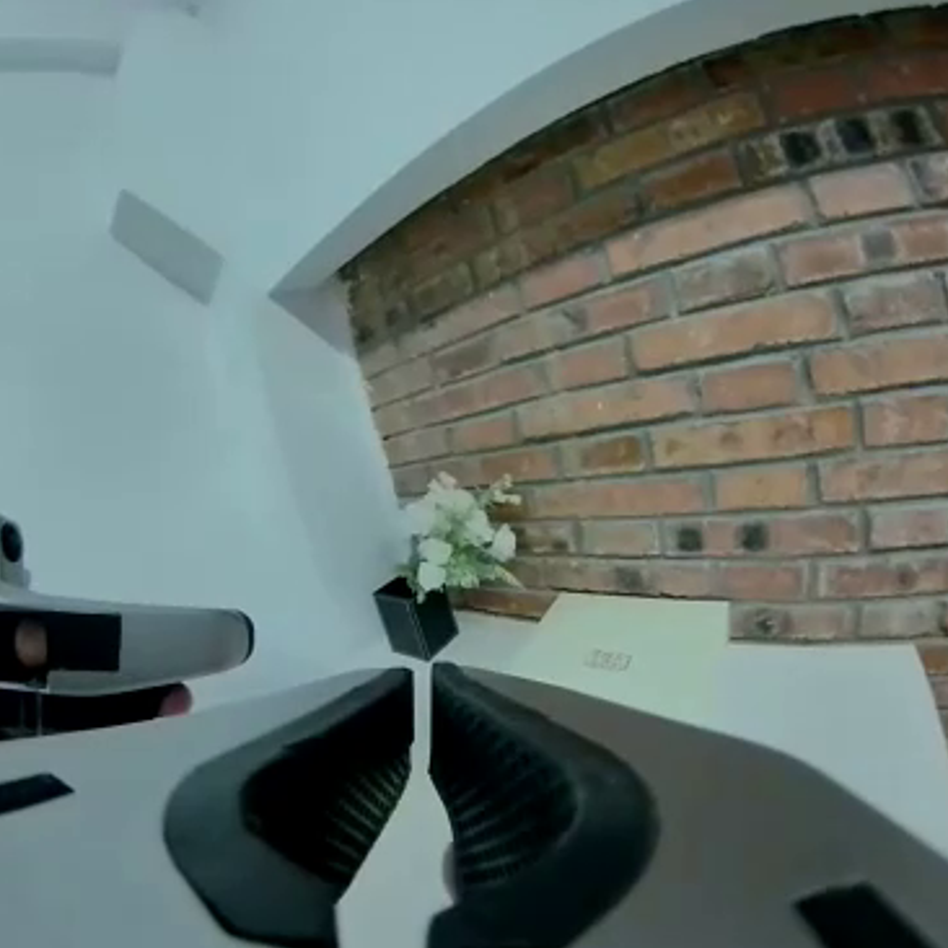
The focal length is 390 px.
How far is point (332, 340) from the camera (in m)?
0.738
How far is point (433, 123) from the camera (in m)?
0.361
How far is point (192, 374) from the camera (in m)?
0.611
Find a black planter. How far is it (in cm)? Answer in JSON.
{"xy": [420, 628], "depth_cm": 60.3}
